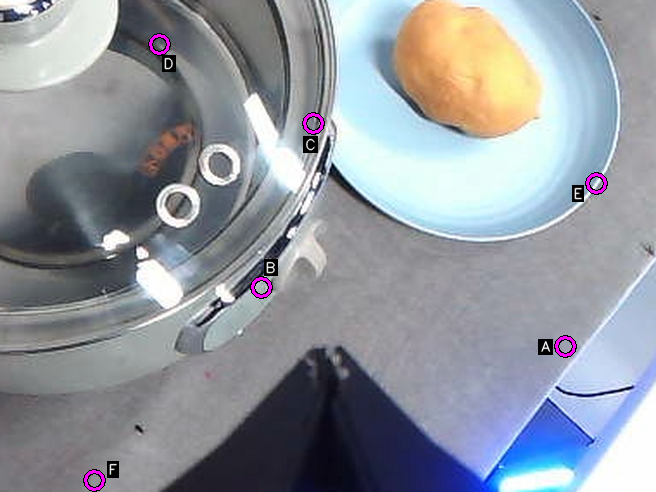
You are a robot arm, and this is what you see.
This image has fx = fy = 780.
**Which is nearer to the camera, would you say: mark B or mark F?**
mark B

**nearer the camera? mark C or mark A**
mark C

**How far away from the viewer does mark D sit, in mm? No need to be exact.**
approximately 401 millimeters

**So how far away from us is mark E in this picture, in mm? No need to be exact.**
approximately 465 millimeters

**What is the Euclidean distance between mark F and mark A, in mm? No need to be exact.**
approximately 268 millimeters

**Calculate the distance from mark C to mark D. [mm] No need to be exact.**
approximately 122 millimeters

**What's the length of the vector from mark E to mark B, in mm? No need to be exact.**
approximately 234 millimeters

